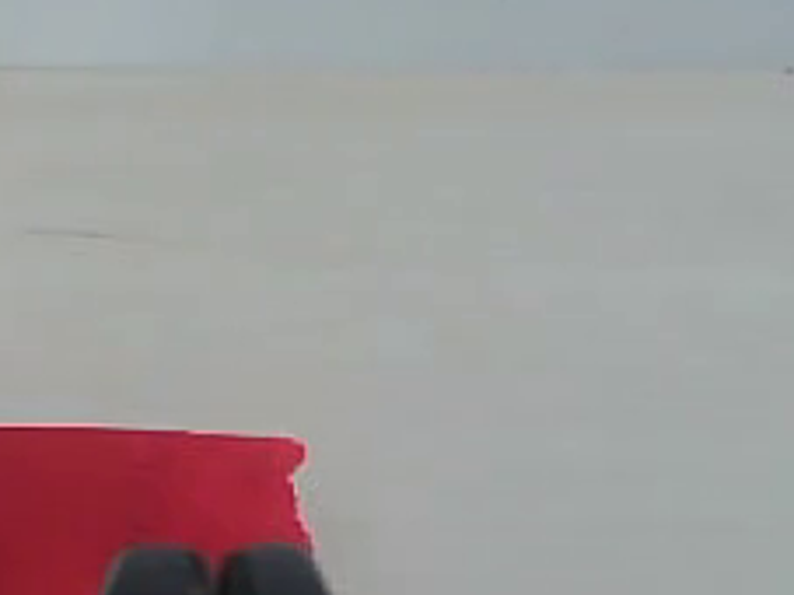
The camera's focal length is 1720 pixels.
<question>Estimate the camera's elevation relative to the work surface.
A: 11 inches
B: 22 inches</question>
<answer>A</answer>
